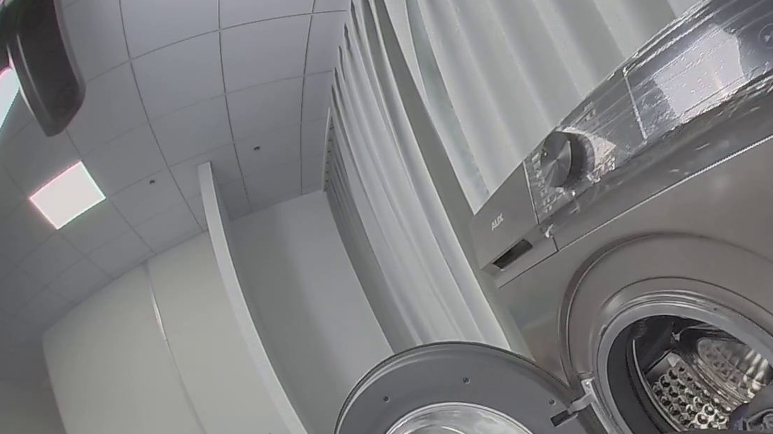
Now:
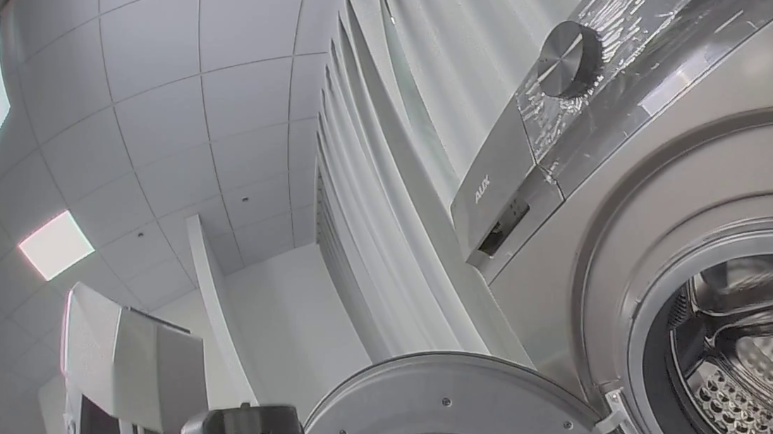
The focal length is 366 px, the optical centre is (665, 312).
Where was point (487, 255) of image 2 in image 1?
[499, 268]
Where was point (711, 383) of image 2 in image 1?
[672, 372]
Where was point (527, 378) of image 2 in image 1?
[524, 366]
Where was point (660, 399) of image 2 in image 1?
[621, 388]
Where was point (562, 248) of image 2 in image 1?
[555, 280]
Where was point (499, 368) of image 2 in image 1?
[505, 357]
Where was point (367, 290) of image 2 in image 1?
[377, 244]
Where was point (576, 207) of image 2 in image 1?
[566, 257]
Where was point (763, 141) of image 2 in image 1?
[684, 248]
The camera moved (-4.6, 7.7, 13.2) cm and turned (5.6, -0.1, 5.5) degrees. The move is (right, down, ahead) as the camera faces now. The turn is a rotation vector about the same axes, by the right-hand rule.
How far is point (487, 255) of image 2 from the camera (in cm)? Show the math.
Same point in image 1: (499, 268)
Lens distortion: too large to triangulate
Depth by eye ≈ 41.1 cm
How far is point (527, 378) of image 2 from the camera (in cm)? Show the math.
Same point in image 1: (524, 366)
Lens distortion: small
Corrected for the turn = (524, 366) rotated by (-5.6, 0.1, -5.5) degrees = (529, 417)
Shift in y = 417 - 378 = 39 px
Pixels from centre = 417 - 312 = 105 px
Depth = (focal length × move down - pixels from centre × move ahead) / shift = (366 × 7.7 - 105 × 13.2) / 39 = (2818.2 - 1386) / 39 = 1432.2 / 39 = 36.7 cm
